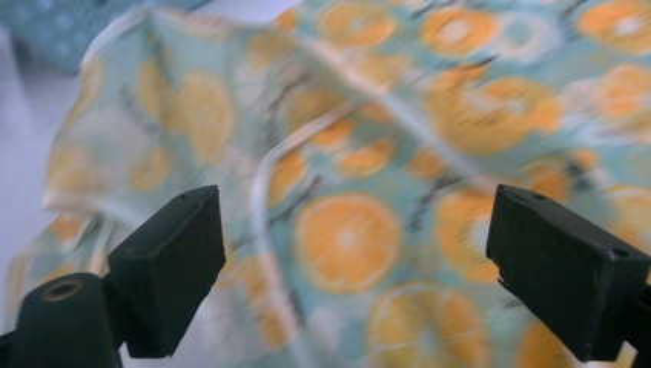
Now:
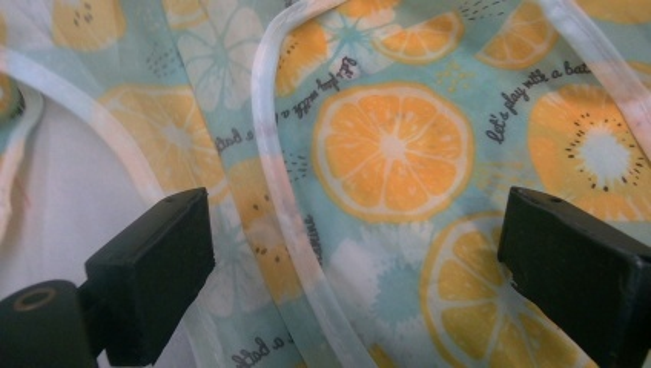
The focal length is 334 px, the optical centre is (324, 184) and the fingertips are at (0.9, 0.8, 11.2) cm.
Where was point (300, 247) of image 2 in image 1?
[286, 313]
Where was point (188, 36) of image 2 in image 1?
[209, 169]
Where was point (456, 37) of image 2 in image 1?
[390, 155]
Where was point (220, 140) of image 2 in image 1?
[233, 242]
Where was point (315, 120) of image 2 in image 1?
[295, 223]
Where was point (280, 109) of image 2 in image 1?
[271, 218]
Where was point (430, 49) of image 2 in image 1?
[372, 165]
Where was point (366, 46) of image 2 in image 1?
[328, 166]
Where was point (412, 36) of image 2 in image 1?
[360, 156]
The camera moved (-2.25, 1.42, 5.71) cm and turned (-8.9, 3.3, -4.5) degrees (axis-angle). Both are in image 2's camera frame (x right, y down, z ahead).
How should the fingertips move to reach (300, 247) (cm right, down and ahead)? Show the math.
Same point in image 1: (286, 313)
Lens distortion: small
Without the rotation = (286, 313) rotated by (8.9, -3.3, 4.5) degrees = (261, 253)
Parallax in x = 261 - 300 = -39 px
Pixels from centre = 261 - 324 = -63 px
Depth = (focal length * move right - pixels from centre * move ahead) / parallax = (334 * (-2.25) - (-63) * 5.71) / (-39) = (-751.5 - (-359.73)) / (-39) = -391.77 / (-39) = 10.0 cm
Right of the camera = (x - centre x) * depth / focal length = (300 - 324) * 10.0 / 334 = -0.7 cm
Down from the camera = (y - centre y) * depth / focal length = (247 - 184) * 10.0 / 334 = 1.9 cm
Offset = (right, down, depth) - fingertips = (-0.7, 1.9, 10.0) - (0.9, 0.8, 11.2) = (-1.6, 1.1, -1.2) cm
If I closed now, would that point be between the fingertips? yes
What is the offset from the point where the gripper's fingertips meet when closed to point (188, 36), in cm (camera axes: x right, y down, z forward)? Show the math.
Same point in image 1: (209, 169)
Lens distortion: small
Without the rotation = (209, 169) rotated by (8.9, -3.3, 4.5) degrees = (188, 105)
Parallax in y = 105 - 36 = 69 px
Pixels from centre = 105 - 184 = -79 px
Depth = (focal length * move down - pixels from centre * move ahead) / parallax = (334 * 1.42 - (-79) * 5.71) / 69 = (474.28 - (-451.09)) / 69 = 925.37 / 69 = 13.4 cm
Right of the camera = (x - centre x) * depth / focal length = (188 - 324) * 13.4 / 334 = -5.5 cm
Down from the camera = (y - centre y) * depth / focal length = (36 - 184) * 13.4 / 334 = -5.9 cm
Offset = (right, down, depth) - fingertips = (-5.5, -5.9, 13.4) - (0.9, 0.8, 11.2) = (-6.4, -6.7, 2.2) cm
If I closed now, would that point be between the fingertips? no
